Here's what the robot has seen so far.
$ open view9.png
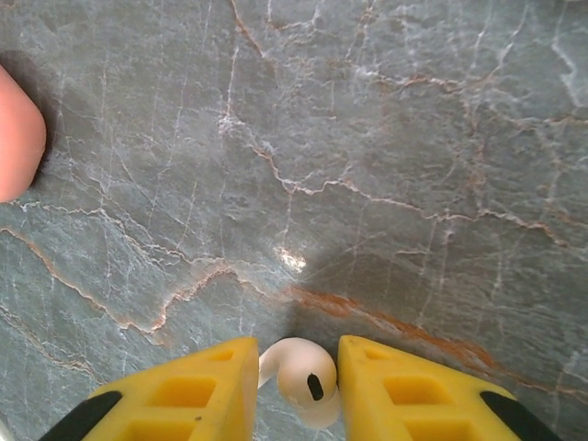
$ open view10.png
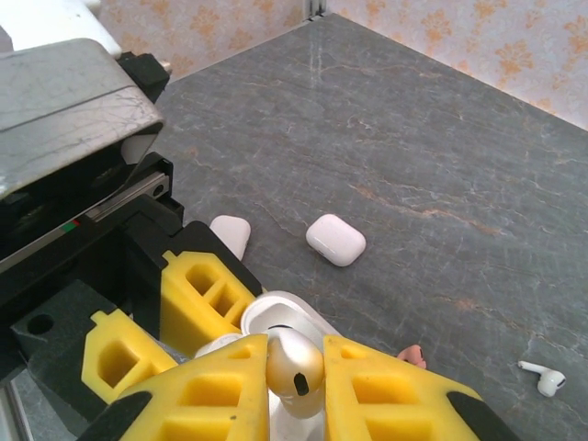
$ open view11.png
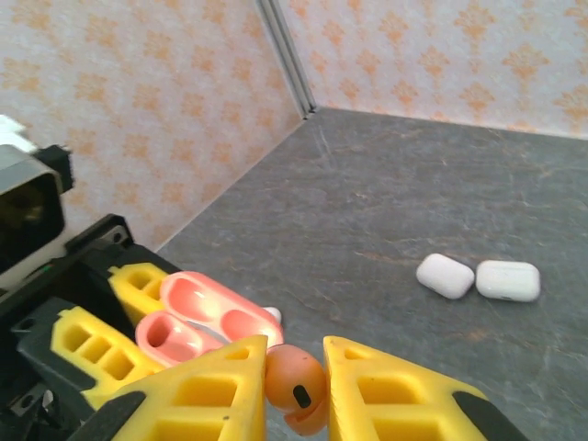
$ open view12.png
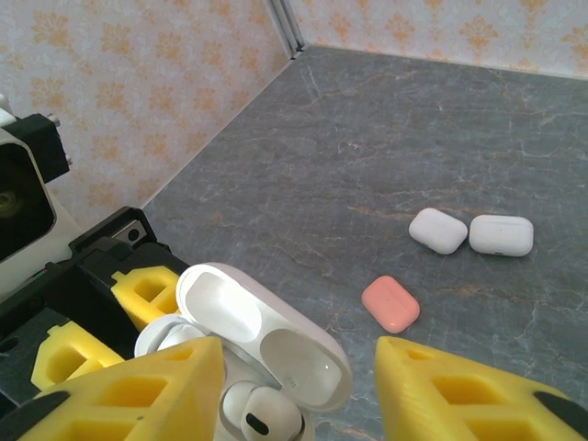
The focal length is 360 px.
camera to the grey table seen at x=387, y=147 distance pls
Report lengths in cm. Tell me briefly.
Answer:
Roughly 53.2 centimetres from the viewpoint.
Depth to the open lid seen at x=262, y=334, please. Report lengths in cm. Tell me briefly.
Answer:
10.4 centimetres from the camera.
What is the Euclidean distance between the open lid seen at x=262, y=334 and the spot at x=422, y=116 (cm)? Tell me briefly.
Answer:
That's roughly 51.6 centimetres.
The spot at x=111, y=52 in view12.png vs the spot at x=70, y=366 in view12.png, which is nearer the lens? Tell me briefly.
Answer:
The spot at x=70, y=366 in view12.png.
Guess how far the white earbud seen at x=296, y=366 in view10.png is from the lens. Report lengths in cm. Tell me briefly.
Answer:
8.3 centimetres or so.
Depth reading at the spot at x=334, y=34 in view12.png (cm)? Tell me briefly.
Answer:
That's 75.8 centimetres.
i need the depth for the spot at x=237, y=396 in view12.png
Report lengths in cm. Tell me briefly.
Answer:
10.1 centimetres or so.
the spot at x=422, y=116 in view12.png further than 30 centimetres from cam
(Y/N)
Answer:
Y.
